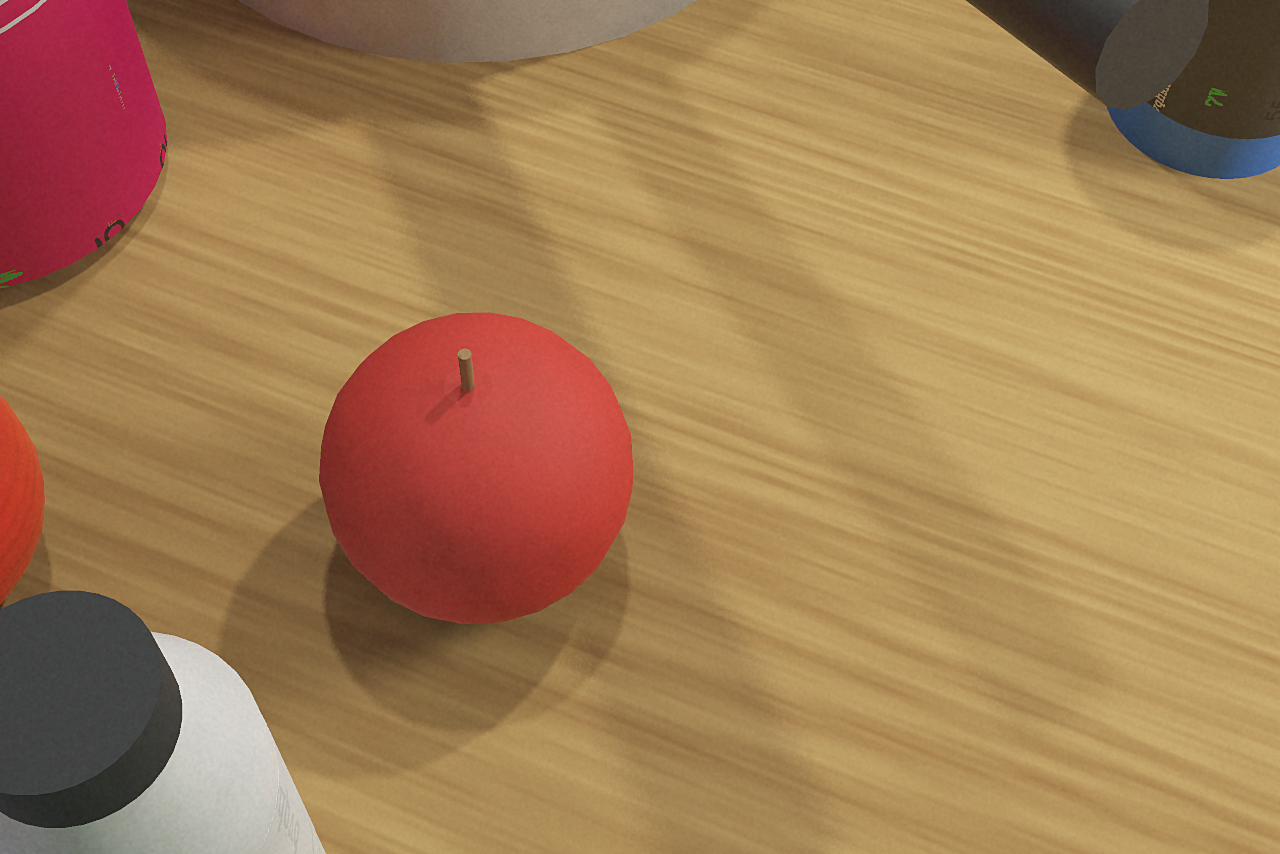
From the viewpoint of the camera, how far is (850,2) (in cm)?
43.8

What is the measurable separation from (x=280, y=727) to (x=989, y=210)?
21.8 cm

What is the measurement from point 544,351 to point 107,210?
0.135 metres

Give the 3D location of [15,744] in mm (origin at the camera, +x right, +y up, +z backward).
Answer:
(-83, -42, -204)

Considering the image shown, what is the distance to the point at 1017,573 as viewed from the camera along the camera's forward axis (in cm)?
33.8

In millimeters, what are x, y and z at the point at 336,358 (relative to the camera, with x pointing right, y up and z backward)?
(-72, 16, -365)

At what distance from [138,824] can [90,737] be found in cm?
1.9

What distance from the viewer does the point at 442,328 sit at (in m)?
0.303

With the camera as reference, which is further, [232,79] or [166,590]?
[232,79]

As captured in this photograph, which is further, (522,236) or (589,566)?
(522,236)

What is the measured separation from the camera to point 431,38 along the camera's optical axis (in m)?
0.413

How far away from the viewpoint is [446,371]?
0.958ft

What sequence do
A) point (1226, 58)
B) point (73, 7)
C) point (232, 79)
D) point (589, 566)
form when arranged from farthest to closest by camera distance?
point (232, 79), point (1226, 58), point (73, 7), point (589, 566)

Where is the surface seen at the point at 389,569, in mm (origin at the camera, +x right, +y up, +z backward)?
(-48, -27, -294)

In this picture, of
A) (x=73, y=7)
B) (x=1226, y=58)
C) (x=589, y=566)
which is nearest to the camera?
(x=589, y=566)

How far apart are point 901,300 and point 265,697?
178mm

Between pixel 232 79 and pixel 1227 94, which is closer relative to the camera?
pixel 1227 94

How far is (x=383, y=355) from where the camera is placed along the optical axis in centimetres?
30.1

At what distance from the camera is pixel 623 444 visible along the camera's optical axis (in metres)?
0.305

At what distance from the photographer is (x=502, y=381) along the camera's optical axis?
29.1cm

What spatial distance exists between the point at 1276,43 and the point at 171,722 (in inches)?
11.63

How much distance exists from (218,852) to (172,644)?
3.3 cm

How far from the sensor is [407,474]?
28.5 cm
